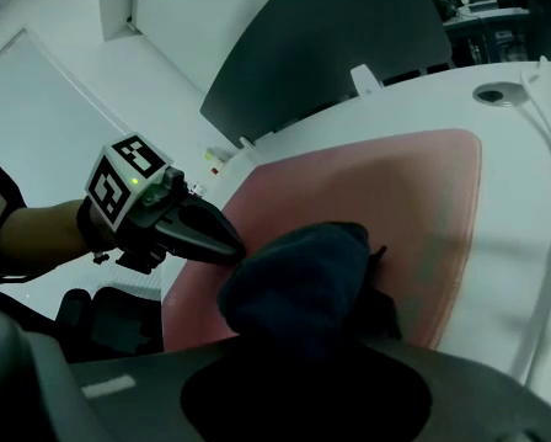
Estimate depth: the surface at (426, 78).
Answer:
~0.189 metres
For the log: distance between the dark cloth seen at (292, 275) and the surface at (483, 233)?
Answer:
~0.105 metres
closer one? the surface at (192, 153) / the surface at (483, 233)
Answer:
the surface at (483, 233)
Given the surface at (470, 190) and the surface at (178, 372), return the one farther from the camera.
Answer:
the surface at (470, 190)
I wonder if the surface at (407, 94) is further away from the camera than the dark cloth seen at (292, 275).
Answer:
yes
